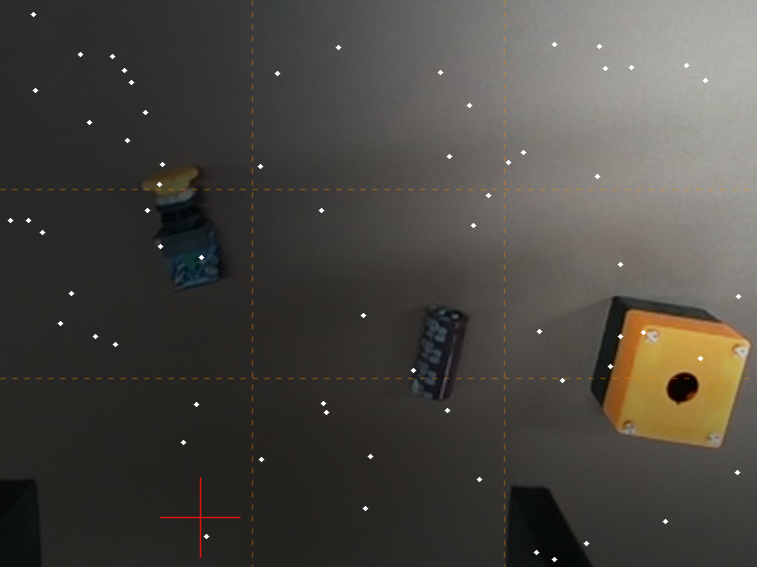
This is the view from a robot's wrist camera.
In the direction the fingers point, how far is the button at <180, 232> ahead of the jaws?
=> 38.2 cm
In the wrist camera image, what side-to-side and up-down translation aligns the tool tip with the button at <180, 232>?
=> left: 8.9 cm, then up: 0.3 cm
